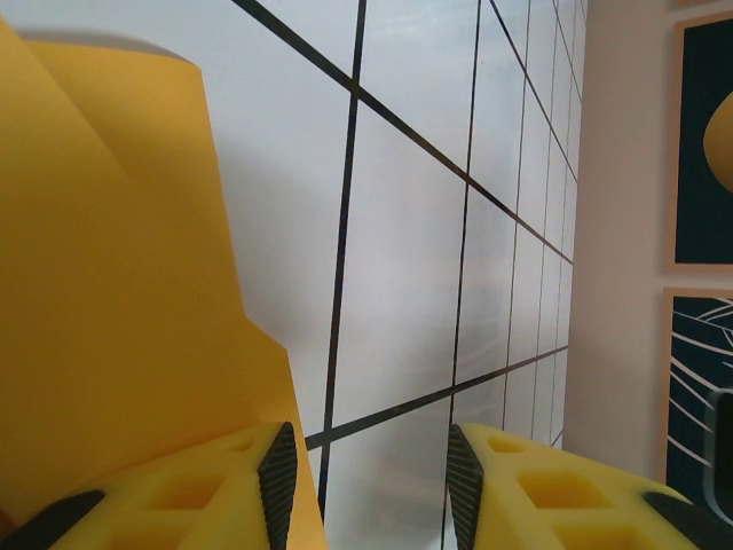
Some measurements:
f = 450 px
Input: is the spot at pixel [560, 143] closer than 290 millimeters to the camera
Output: no
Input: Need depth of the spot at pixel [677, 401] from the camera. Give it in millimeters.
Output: Around 544 millimeters.
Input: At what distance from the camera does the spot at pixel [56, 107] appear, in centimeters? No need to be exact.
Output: I'd estimate 6 centimeters.
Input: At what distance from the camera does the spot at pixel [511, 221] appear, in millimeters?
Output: It's about 289 millimeters away.
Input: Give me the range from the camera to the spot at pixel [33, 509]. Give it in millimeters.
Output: Maybe 62 millimeters.
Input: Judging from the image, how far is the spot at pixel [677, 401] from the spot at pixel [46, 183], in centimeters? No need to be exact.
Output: Somewhere around 66 centimeters.
